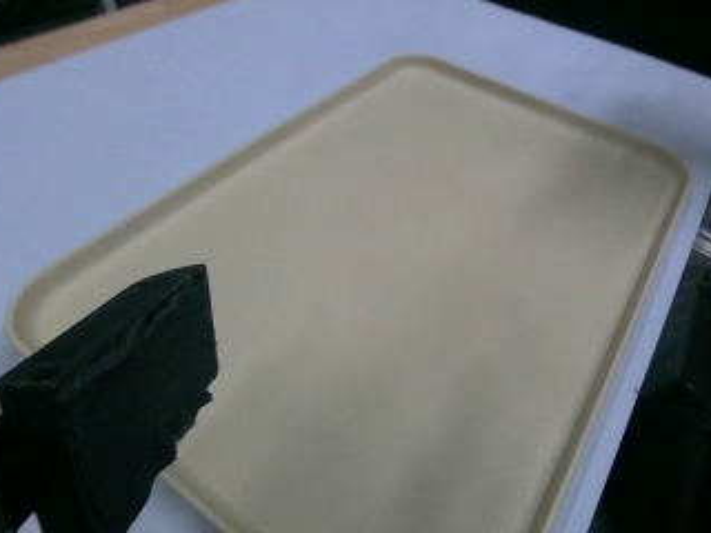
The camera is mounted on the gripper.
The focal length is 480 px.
camera range to the point at 627,198: 327 mm
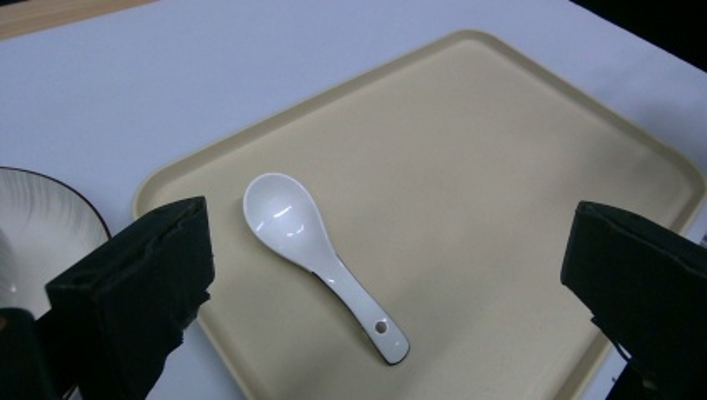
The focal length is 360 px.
camera range to the point at 587,47: 412 mm
